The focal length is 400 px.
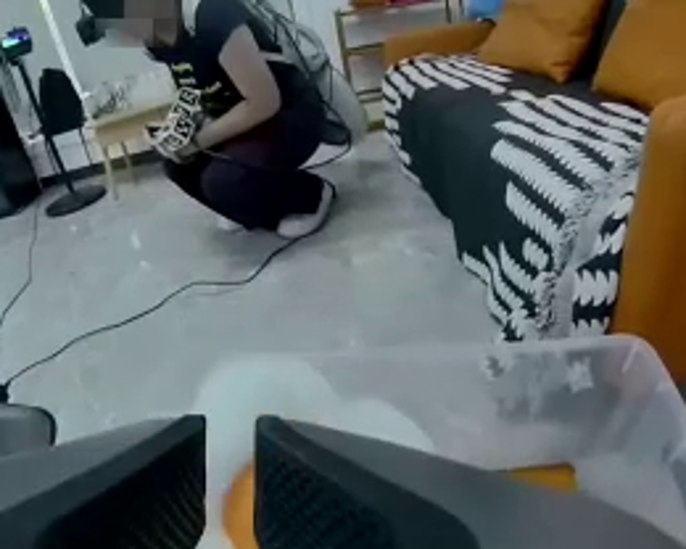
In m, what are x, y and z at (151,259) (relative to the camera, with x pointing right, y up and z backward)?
(-0.696, 0.044, -1.346)

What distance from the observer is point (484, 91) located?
111.8 centimetres

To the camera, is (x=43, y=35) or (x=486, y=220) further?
(x=43, y=35)

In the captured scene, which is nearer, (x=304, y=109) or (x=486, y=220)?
(x=486, y=220)

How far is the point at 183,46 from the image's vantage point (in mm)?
913

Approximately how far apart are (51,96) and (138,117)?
113.3cm

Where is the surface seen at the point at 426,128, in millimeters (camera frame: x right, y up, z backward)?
(281, 463, -1259)

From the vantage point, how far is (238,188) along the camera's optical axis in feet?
3.717

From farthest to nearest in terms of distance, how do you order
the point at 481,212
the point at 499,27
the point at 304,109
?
1. the point at 499,27
2. the point at 304,109
3. the point at 481,212

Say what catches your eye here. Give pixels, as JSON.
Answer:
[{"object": "bin", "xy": [629, 386]}]

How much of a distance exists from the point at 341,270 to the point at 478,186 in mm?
441

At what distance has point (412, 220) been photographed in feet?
4.396

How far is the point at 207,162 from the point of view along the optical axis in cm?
110.3

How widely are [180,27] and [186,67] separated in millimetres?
123

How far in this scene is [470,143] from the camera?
93.7cm

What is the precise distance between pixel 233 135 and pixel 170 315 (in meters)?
0.554

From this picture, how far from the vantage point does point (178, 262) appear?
1.303 metres

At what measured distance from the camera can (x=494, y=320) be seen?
3.052 ft
